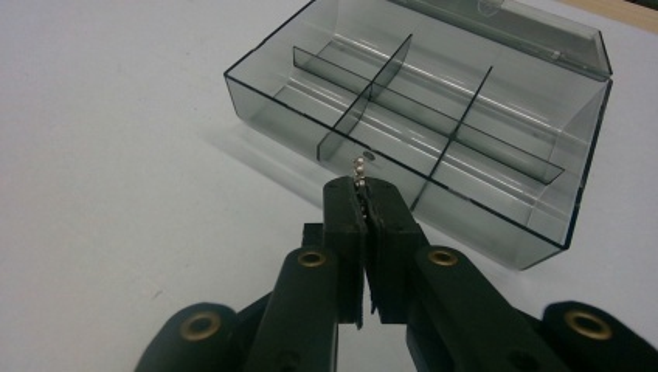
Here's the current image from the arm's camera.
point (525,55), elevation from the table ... 0.041 m
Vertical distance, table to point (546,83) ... 0.027 m
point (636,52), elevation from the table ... 0.000 m
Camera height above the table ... 0.171 m
